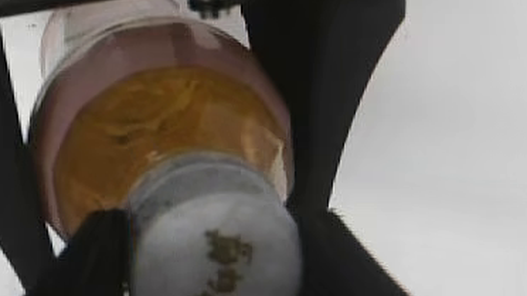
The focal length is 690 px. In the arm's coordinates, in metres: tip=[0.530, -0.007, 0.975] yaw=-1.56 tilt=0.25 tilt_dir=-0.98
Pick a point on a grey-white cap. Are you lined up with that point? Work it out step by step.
Grey-white cap: at (214, 271)
Where the gripper would land: (214, 268)
Error right in the image ≈ -0.003 m
Error up in the image ≈ 0.008 m
Image right, in the arm's axes = (cos(yaw), sin(yaw)) = (cos(-1.56), sin(-1.56)) = (0.011, -1.000)
Image up, in the arm's axes = (-sin(yaw), cos(yaw)) = (1.000, 0.011)
Move = error right × image right + error up × image up = -0.003 × (0.011, -1.000) + 0.008 × (1.000, 0.011) = (0.008, 0.003) m
New position = tip + move = (0.530, -0.007) + (0.008, 0.003) = (0.538, -0.004) m
Length of the move = √(0.008² + 0.003²) = 0.009 m
Lined up (within 0.02 m)? 0.009 < 0.02, so yes
